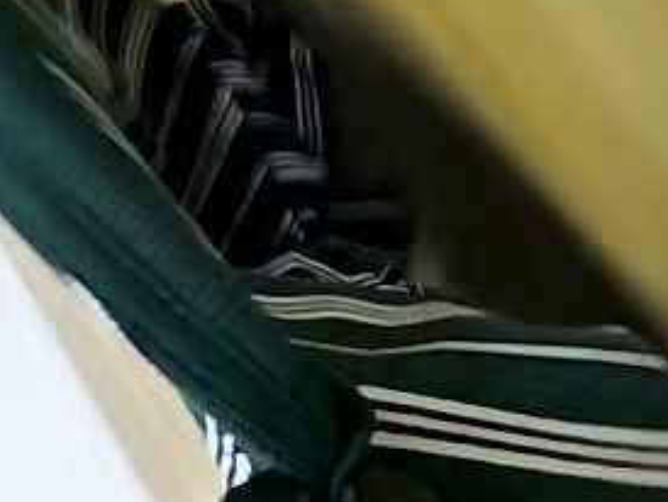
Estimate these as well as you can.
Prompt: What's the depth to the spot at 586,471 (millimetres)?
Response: 120 mm.

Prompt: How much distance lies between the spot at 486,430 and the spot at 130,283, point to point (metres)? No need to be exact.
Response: 0.06 m.

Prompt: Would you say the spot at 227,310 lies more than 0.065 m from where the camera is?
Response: Yes.

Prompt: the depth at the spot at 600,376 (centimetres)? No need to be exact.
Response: 14 cm.

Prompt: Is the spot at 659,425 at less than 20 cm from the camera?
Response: Yes.

